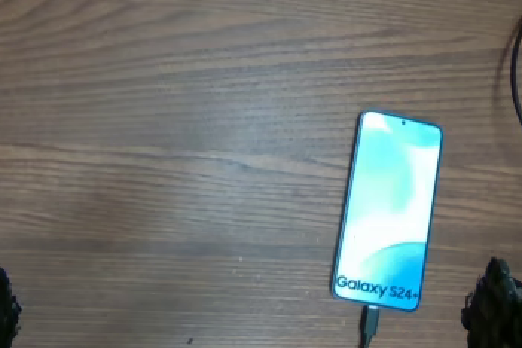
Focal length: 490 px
* **the phone at (396, 155) from gripper fingertips:** 34cm
